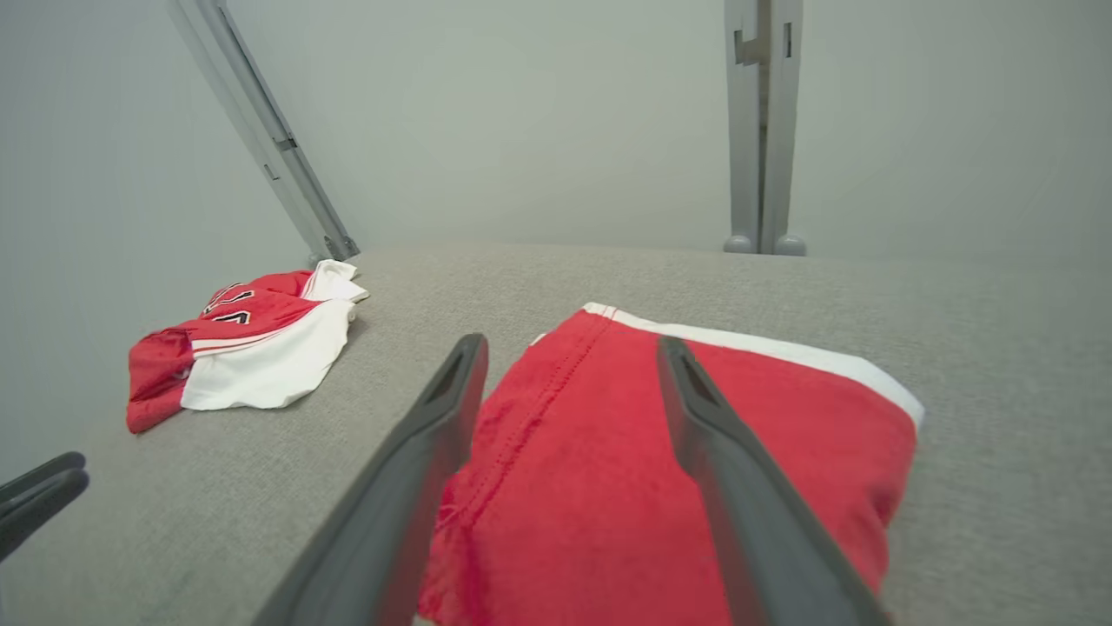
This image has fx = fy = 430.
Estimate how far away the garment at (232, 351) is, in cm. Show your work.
Real size ≈ 20.3 cm
Opposite edges: (131, 378), (350, 321)
Size in pixels = √((350 - 131)² + (378 - 321)²) = 226 px
Distance = focal length · real size / size in pixels = 430 · 20.3 / 226 = 38.6 cm
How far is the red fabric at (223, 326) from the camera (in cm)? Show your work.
Real size ≈ 20.8 cm
Opposite edges: (129, 398), (296, 271)
Size in pixels = √((296 - 129)² + (398 - 271)²) = 210 px
Distance = focal length · real size / size in pixels = 430 · 20.8 / 210 = 42.6 cm
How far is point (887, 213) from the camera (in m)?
0.53
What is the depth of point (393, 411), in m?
0.28
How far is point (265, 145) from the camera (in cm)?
92.6
